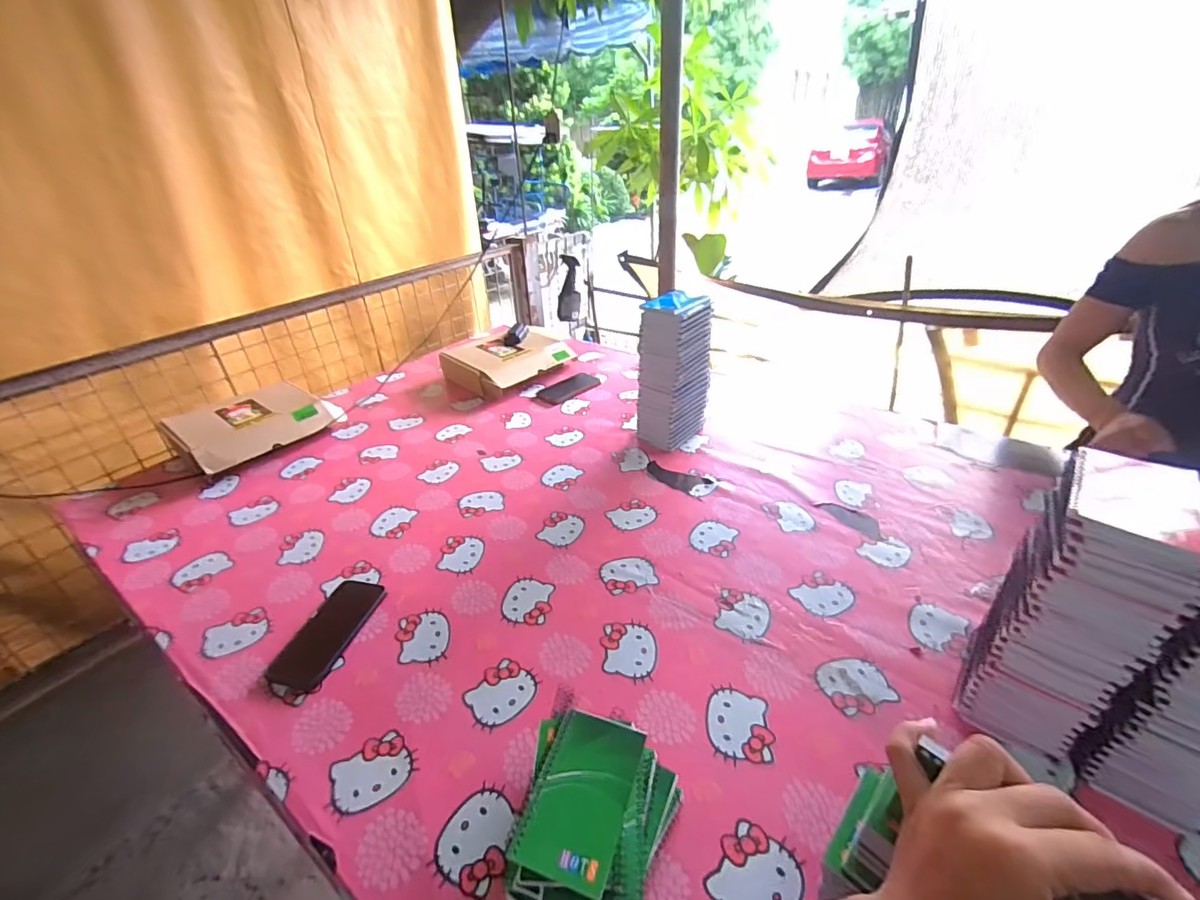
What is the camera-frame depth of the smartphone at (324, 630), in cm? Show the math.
Opposite edges: (377, 584), (286, 692)
Actual size across the line of sight ≈ 19.3 cm
Size in the image = sqrt((377 - 286)^2 + (692 - 584)^2) = 141 px
Focal length ≈ 520 px
Depth = focal length * actual size / size in the image = 520 * 19.3 / 141 = 71.2 cm
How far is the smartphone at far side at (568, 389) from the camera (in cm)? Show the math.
Opposite edges: (538, 401), (597, 376)
Actual size across the line of sight ≈ 16.4 cm
Size in the image = sqrt((597 - 538)^2 + (401 - 376)^2) = 64 px
Depth = focal length * actual size / size in the image = 520 * 16.4 / 64 = 133.2 cm
